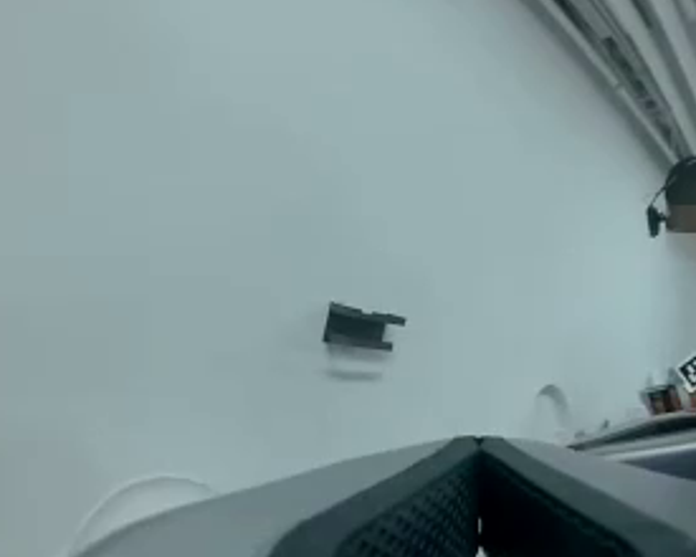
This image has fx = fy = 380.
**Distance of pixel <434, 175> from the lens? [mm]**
Looks like 1136 mm.

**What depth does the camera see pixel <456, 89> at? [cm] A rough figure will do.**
The camera is 117 cm from pixel <456, 89>.

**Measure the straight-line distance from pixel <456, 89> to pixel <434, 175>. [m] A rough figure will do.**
Somewhere around 0.34 m.

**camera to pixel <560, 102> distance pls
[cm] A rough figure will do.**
I'd estimate 148 cm.

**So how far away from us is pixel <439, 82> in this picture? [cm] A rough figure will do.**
Maybe 113 cm.

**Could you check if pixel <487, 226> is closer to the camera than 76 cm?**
No

